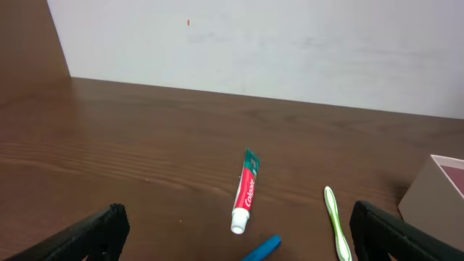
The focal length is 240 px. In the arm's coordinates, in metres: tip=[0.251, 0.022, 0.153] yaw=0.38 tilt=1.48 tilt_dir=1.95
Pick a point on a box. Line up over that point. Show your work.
Box: at (431, 206)
Going straight down, the gripper lands: below the image
Offset right in the image ≈ 0.220 m
Offset up in the image ≈ 0.109 m
Image right, in the arm's axes = (cos(yaw), sin(yaw)) = (cos(0.38), sin(0.38)) = (0.929, 0.371)
Image up, in the arm's axes = (-sin(yaw), cos(yaw)) = (-0.371, 0.929)
Move = offset right * image right + offset up * image up = 0.220 * (0.929, 0.371) + 0.109 * (-0.371, 0.929) = (0.164, 0.183) m
Target = tip + move = (0.251, 0.022) + (0.164, 0.183) = (0.415, 0.205) m
Distance to move = sqrt(0.164^2 + 0.183^2) = 0.246 m
Lined up already (within 0.02 m)? 0.246 >= 0.02, so no
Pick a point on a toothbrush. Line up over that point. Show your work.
Toothbrush: at (332, 202)
Going straight down, the gripper lands: below the image
Offset right in the image ≈ 0.142 m
Offset up in the image ≈ 0.154 m
Image right, in the arm's axes = (cos(yaw), sin(yaw)) = (cos(0.38), sin(0.38)) = (0.929, 0.371)
Image up, in the arm's axes = (-sin(yaw), cos(yaw)) = (-0.371, 0.929)
Move = offset right * image right + offset up * image up = 0.142 * (0.929, 0.371) + 0.154 * (-0.371, 0.929) = (0.075, 0.196) m
Target = tip + move = (0.251, 0.022) + (0.075, 0.196) = (0.326, 0.218) m
Distance to move = sqrt(0.075^2 + 0.196^2) = 0.210 m
Lined up already (within 0.02 m)? 0.210 >= 0.02, so no
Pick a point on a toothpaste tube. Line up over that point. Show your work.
Toothpaste tube: at (245, 191)
Going straight down, the gripper lands: below the image
Offset right in the image ≈ 0.026 m
Offset up in the image ≈ 0.156 m
Image right, in the arm's axes = (cos(yaw), sin(yaw)) = (cos(0.38), sin(0.38)) = (0.929, 0.371)
Image up, in the arm's axes = (-sin(yaw), cos(yaw)) = (-0.371, 0.929)
Move = offset right * image right + offset up * image up = 0.026 * (0.929, 0.371) + 0.156 * (-0.371, 0.929) = (-0.034, 0.155) m
Target = tip + move = (0.251, 0.022) + (-0.034, 0.155) = (0.217, 0.177) m
Distance to move = sqrt((-0.034)^2 + 0.155^2) = 0.159 m
Lined up already (within 0.02 m)? 0.159 >= 0.02, so no
